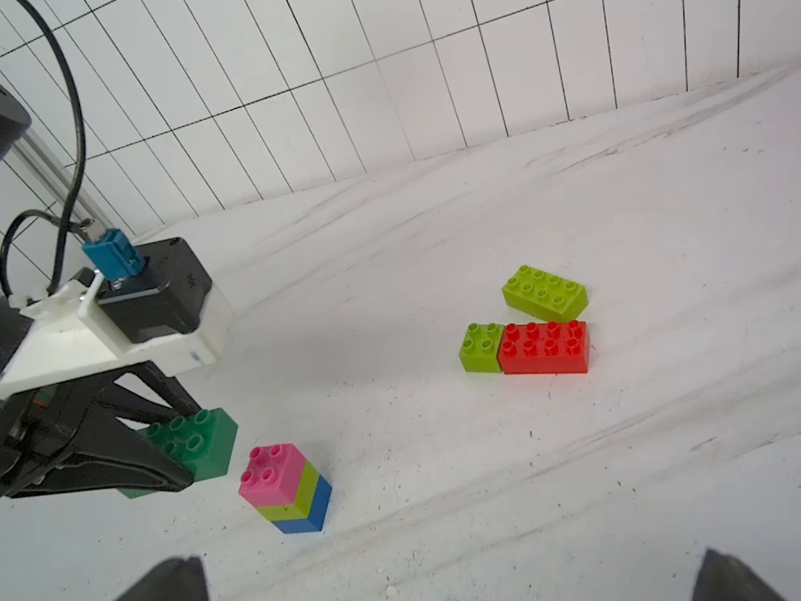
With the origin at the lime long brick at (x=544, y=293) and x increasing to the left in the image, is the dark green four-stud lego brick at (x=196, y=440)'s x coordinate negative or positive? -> Positive.
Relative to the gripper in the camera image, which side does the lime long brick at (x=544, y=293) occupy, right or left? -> Right.
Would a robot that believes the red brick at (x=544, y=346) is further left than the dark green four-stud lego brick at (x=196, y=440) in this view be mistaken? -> Yes.
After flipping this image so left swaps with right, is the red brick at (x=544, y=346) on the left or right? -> Left.
